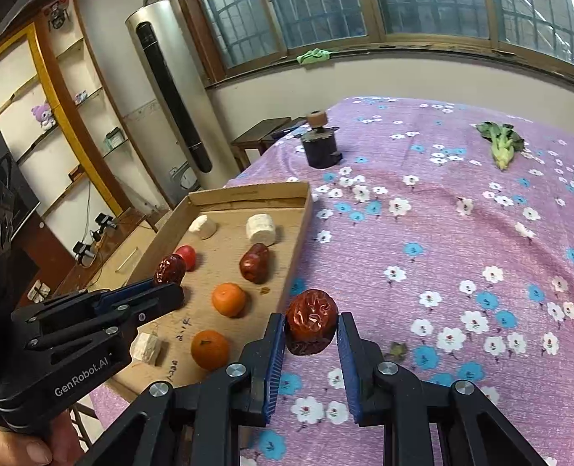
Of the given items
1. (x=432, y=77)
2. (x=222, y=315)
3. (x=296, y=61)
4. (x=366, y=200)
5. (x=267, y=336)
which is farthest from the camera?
(x=296, y=61)

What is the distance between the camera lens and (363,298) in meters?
0.225

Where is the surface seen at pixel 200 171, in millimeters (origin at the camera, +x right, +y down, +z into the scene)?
(-694, -498, 1952)

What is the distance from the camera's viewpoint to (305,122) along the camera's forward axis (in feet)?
4.579

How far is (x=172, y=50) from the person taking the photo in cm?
134.8

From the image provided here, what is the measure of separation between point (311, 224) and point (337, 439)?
0.798ft

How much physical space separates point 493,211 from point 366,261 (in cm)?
15.8

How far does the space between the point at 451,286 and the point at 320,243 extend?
5.95 inches

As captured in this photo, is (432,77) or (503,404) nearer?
(503,404)

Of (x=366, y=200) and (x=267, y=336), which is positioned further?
(x=366, y=200)

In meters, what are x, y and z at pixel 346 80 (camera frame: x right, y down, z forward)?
(0.306, -0.855, 1.229)

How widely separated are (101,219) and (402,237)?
2.026 m

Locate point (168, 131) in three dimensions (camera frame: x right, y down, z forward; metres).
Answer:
(-1.005, -0.868, 1.910)

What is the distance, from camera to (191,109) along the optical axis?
1.644m

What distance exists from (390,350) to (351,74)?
1.410 m

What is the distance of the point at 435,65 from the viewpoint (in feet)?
2.891

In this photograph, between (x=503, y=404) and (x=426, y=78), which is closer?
(x=503, y=404)

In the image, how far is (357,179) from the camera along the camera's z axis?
1.203ft

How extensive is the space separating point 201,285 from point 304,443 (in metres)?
0.206

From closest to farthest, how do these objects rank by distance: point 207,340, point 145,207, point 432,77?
point 207,340 < point 432,77 < point 145,207

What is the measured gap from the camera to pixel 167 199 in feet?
6.472

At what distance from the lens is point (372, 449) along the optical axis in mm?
127

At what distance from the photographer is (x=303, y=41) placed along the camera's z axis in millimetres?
1370
